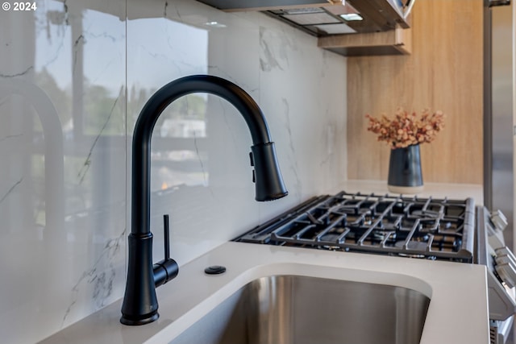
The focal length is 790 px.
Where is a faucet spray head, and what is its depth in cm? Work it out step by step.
Pixel: (267, 172)
Endpoints: (260, 143), (272, 200)
Apparent span = sqrt((272 - 260)^2 + (200 - 143)^2) = 58 px
True span: about 8.8 cm
Depth = focal length * true span / apparent span = 790 * 8.8 / 58 = 119.9 cm
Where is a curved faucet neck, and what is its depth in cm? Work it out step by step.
Pixel: (152, 118)
Endpoints: (131, 223), (231, 83)
Apparent span = sqrt((231 - 131)^2 + (223 - 83)^2) = 172 px
True span: about 26.9 cm
Depth = focal length * true span / apparent span = 790 * 26.9 / 172 = 123.6 cm
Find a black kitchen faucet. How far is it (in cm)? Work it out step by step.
Pixel: (139, 230)
Endpoints: (120, 321), (231, 82)
Apparent span = sqrt((231 - 120)^2 + (321 - 82)^2) = 264 px
True span: about 41.2 cm
Depth = focal length * true span / apparent span = 790 * 41.2 / 264 = 123.3 cm
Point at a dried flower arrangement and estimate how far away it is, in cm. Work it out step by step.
Pixel: (407, 127)
Endpoints: (368, 130), (443, 125)
Apparent span = sqrt((443 - 368)^2 + (130 - 125)^2) = 75 px
True span: about 25.1 cm
Depth = focal length * true span / apparent span = 790 * 25.1 / 75 = 264.4 cm
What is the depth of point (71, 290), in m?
1.23
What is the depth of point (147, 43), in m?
1.39
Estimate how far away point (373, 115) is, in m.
3.02
